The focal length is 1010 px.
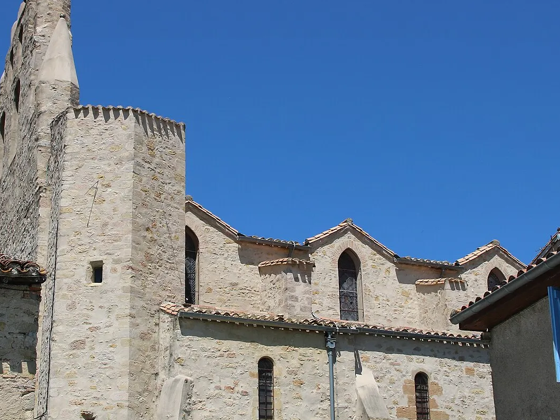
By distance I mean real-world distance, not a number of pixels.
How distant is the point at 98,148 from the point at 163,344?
518 cm

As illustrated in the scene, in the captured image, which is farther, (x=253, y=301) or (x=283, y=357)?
(x=253, y=301)

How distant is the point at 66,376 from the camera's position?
74.1ft

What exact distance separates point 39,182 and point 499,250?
15436 millimetres

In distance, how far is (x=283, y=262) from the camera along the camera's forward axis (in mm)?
28208

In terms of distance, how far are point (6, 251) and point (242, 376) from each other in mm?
8692

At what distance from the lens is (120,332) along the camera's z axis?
2299 centimetres

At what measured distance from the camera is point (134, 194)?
24.4 meters

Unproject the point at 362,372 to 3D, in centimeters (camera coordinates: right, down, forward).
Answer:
(209, 413, 2586)

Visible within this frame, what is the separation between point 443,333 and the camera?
27299 millimetres

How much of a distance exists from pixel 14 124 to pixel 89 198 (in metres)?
7.74

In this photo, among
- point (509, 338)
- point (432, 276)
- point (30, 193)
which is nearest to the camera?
point (509, 338)

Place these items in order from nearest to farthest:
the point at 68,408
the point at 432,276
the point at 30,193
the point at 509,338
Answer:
the point at 509,338, the point at 68,408, the point at 30,193, the point at 432,276

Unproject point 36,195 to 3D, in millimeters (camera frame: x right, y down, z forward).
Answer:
(-6234, -374, 25762)

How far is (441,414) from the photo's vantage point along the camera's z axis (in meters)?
26.7

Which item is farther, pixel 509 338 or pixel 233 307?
pixel 233 307

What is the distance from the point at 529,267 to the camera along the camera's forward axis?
14.2m

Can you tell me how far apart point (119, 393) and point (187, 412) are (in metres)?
1.66

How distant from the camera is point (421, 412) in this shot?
26.6 metres

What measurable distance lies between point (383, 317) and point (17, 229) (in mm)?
11174

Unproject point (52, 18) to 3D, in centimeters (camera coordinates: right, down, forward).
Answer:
(-675, -570, 2976)

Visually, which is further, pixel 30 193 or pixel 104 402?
pixel 30 193

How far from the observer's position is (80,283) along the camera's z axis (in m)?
23.5
